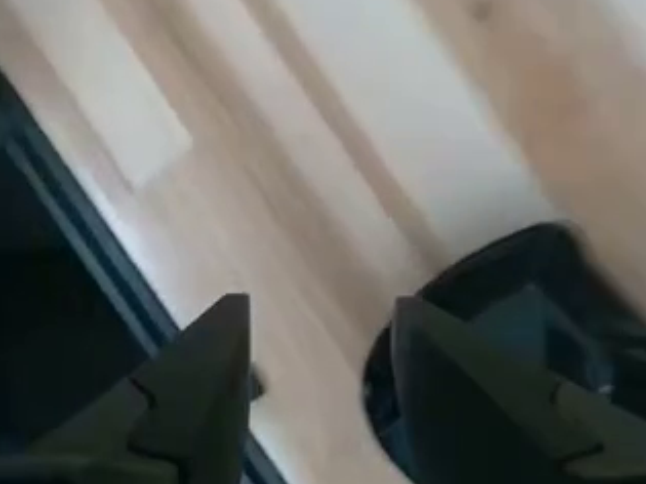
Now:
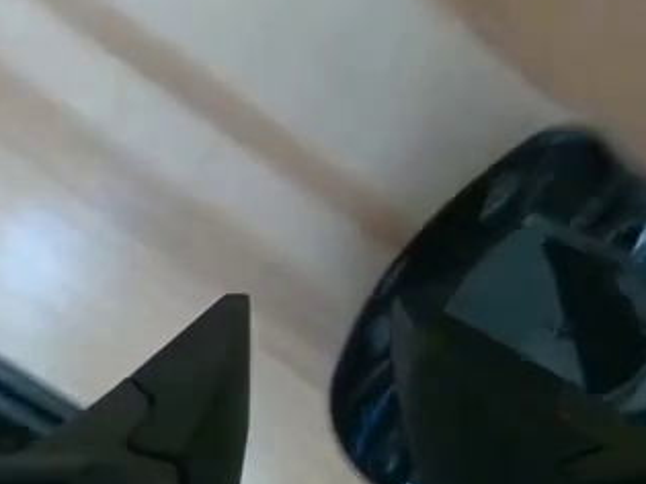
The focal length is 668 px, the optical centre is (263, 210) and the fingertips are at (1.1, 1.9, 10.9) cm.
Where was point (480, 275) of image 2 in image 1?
[485, 321]
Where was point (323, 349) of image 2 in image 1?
[366, 336]
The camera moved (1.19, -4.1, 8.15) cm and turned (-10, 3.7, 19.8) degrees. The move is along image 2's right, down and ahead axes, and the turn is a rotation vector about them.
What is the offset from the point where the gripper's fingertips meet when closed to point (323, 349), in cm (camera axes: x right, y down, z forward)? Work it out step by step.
Same point in image 1: (366, 336)
Lens distortion: small
With the camera's turn undone = (366, 336) rotated by (10, -3.7, -19.8) degrees = (338, 186)
Parallax in y = 186 − 349 = -163 px
Pixels from centre = 186 − 210 = -24 px
Depth = (focal length × move down − pixels from centre × move ahead) ÷ parallax = (668 × (-4.1) − (-24) × 8.15) ÷ (-163) = (-2738.8 − (-195.6)) ÷ (-163) = -2543.2 ÷ (-163) = 15.6 cm
Right of the camera = (x − centre x) × depth ÷ focal length = (323 − 263) × 15.6 ÷ 668 = 1.4 cm
Down from the camera = (y − centre y) × depth ÷ focal length = (349 − 210) × 15.6 ÷ 668 = 3.2 cm
Offset = (right, down, depth) − fingertips = (1.4, 3.2, 15.6) − (1.1, 1.9, 10.9) = (0.3, 1.3, 4.7) cm
Between the fingers? no
